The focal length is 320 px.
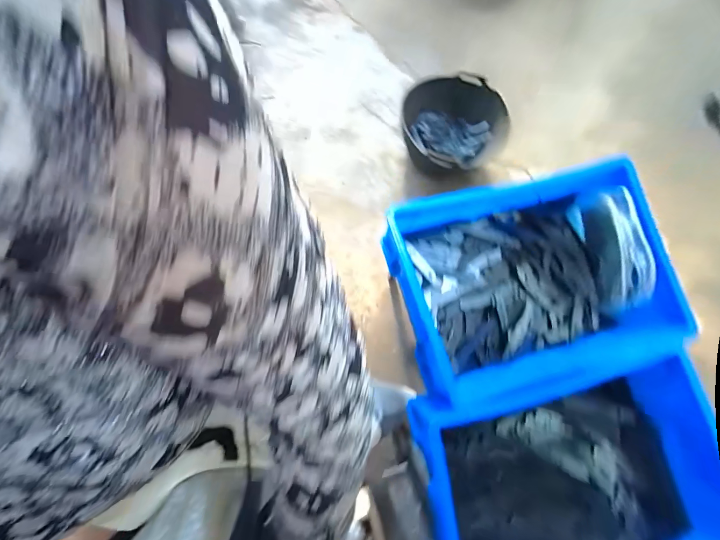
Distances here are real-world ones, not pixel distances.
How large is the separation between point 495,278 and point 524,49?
157.6 centimetres

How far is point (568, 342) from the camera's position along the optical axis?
538 millimetres

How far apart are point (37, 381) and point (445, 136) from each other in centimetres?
144.2

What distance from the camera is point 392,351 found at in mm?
1279

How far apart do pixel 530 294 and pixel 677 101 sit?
5.505ft

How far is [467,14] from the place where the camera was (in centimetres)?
156.9

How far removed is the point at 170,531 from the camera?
454 mm

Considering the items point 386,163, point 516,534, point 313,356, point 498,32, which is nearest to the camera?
point 313,356

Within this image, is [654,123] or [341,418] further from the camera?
[654,123]

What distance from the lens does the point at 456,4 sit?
157.2 centimetres

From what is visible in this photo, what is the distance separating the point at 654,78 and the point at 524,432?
73.97 inches

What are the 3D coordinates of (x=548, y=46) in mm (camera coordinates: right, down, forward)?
(900, -1069, 1524)

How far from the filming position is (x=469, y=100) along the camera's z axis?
127.0cm

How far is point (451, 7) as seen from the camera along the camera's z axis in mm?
1574

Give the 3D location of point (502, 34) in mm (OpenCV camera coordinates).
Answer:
(694, -1147, 1554)

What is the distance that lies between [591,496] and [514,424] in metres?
0.140

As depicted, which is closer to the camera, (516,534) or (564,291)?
(516,534)

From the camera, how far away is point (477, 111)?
1.280 metres

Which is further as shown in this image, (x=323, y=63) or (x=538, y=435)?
(x=323, y=63)

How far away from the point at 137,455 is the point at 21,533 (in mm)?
64

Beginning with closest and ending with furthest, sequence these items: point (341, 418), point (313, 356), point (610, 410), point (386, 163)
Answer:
1. point (313, 356)
2. point (341, 418)
3. point (610, 410)
4. point (386, 163)

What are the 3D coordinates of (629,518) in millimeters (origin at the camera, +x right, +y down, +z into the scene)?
(393, 362, 465)

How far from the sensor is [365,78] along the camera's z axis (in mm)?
1435
